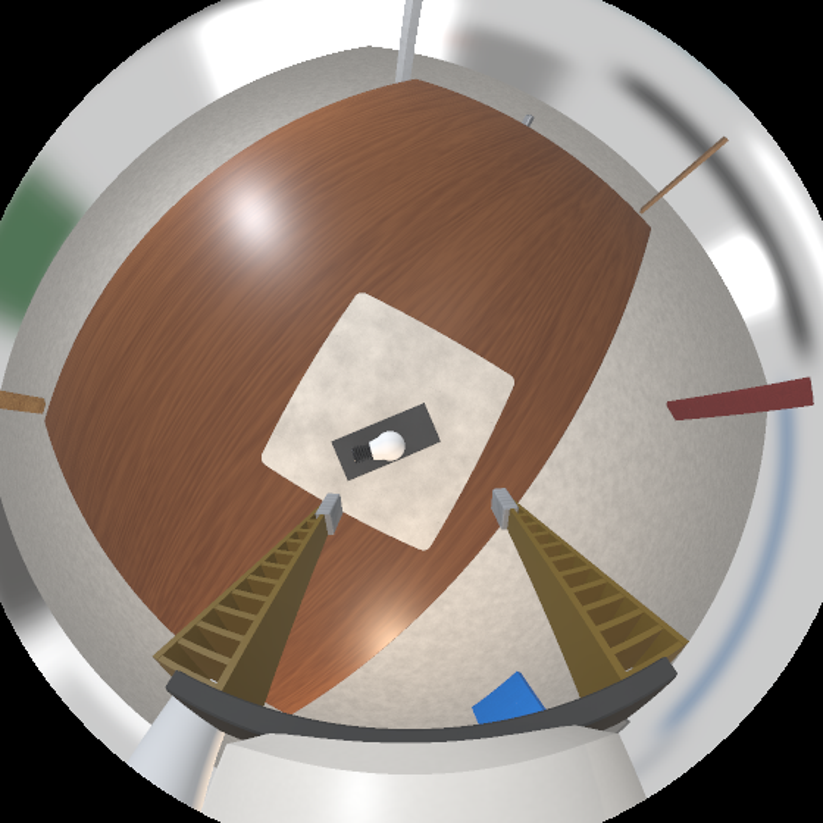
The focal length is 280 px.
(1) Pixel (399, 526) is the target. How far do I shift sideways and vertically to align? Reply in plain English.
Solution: The move is 2.4 cm to the left and 21.0 cm down.
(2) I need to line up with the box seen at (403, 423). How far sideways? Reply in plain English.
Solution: I'd say 1.5 cm to the left.
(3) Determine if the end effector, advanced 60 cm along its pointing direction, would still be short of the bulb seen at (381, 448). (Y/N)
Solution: N
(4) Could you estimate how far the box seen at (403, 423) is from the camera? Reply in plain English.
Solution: Depth: 42.2 cm.
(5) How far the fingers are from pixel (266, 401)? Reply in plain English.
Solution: Pixel (266, 401) is 40.8 cm away.
